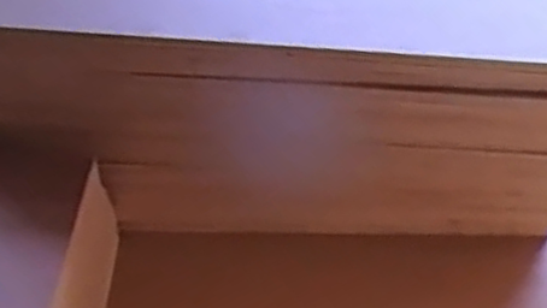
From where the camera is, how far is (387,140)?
1.961ft

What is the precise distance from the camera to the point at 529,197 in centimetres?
62.9

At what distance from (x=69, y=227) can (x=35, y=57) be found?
0.377 feet

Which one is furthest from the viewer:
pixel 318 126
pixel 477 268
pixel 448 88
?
pixel 477 268

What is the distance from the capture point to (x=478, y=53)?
0.531m

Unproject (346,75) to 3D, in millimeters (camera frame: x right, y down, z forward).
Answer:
(48, -51, 545)

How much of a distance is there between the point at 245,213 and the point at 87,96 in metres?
0.166

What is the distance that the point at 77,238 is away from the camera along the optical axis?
1.841 feet

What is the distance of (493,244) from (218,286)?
224 millimetres

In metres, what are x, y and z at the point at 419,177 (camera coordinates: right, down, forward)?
(0.111, 0.018, 0.629)

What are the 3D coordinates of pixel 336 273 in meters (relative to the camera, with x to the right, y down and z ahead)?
(0.051, 0.095, 0.672)

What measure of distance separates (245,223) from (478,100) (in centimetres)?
23.1

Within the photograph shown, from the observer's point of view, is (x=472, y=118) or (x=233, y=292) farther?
(x=233, y=292)

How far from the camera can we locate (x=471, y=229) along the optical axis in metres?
0.682

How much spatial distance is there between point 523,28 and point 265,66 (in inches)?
6.81

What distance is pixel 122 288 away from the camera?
27.19 inches

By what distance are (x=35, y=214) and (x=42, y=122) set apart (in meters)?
0.083

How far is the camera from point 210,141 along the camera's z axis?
0.621 m

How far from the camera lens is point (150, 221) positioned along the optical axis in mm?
694

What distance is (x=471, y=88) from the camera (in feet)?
1.782

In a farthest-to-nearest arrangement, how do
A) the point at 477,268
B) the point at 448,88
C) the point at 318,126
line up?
the point at 477,268 > the point at 318,126 > the point at 448,88

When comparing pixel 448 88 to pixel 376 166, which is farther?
pixel 376 166

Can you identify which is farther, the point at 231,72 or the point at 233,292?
the point at 233,292
